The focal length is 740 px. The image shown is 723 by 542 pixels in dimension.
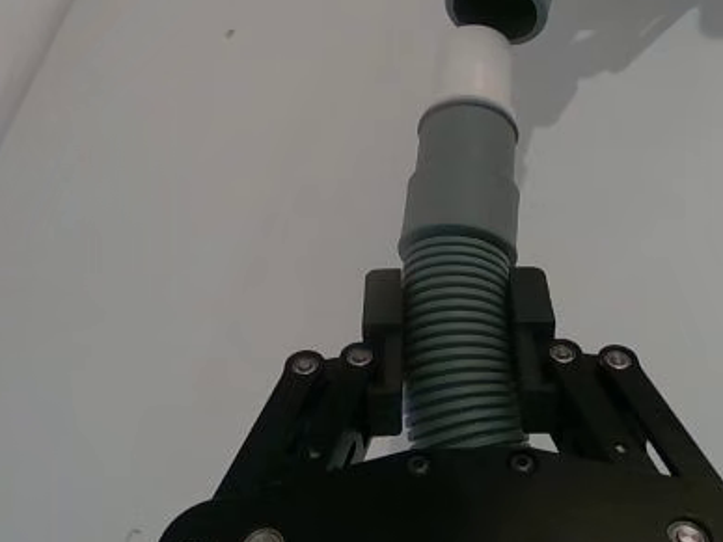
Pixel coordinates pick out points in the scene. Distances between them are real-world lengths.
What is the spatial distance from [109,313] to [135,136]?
3.58 inches

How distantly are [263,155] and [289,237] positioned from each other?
0.148ft

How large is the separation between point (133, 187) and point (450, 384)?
0.24 metres

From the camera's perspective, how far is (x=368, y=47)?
317 millimetres

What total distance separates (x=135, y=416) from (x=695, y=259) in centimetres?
21.4

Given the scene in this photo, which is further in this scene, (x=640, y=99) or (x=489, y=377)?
(x=640, y=99)

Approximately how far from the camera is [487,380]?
148mm

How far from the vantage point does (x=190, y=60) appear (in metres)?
0.37

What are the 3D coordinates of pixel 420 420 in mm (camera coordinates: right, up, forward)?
(12, -29, 148)

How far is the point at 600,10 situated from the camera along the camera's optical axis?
0.866ft

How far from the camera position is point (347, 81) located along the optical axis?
1.035 feet

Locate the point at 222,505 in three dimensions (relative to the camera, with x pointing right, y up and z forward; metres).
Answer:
(-0.020, -0.033, 0.110)

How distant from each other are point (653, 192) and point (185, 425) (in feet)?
0.62

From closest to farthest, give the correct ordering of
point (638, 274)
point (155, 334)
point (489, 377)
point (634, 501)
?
point (634, 501) → point (489, 377) → point (638, 274) → point (155, 334)

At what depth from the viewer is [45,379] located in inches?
12.79

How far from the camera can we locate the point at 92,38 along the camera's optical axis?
0.41 metres

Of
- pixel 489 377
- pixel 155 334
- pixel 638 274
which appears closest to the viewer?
pixel 489 377

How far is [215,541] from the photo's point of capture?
0.10 metres

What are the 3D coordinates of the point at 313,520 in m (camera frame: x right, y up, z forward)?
(-0.006, -0.035, 0.107)

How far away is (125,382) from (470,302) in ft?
0.64

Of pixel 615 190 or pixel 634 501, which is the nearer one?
pixel 634 501

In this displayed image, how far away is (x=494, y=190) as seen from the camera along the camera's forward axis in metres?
0.16

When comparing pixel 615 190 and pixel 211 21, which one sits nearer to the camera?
pixel 615 190
